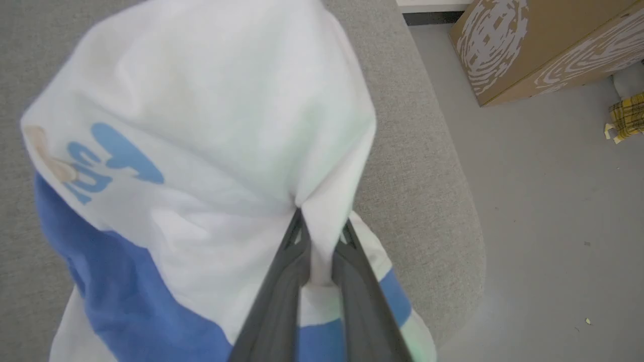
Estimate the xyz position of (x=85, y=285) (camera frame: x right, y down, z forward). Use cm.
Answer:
(-10.2, 4.6, 10.4)

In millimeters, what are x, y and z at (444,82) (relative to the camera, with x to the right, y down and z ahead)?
(331, -260, 653)

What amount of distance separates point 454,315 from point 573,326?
71.9 cm

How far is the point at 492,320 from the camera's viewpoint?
54.9cm

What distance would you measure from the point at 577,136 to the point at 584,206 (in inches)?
7.89

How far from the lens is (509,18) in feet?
1.698

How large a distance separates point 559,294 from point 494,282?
0.211 meters

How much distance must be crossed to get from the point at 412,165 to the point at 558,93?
84.1 cm

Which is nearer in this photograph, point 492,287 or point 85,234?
point 85,234

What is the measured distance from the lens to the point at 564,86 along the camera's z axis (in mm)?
676

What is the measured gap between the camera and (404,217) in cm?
17.7

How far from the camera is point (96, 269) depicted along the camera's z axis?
4.13 inches

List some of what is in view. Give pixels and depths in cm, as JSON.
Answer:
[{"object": "pale grey floor", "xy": [553, 211], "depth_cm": 62.5}]

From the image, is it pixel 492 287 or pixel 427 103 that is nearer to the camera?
pixel 427 103

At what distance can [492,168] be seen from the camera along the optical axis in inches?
24.40

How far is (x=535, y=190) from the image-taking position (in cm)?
62.7

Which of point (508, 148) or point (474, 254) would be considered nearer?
point (474, 254)

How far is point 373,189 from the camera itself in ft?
0.581
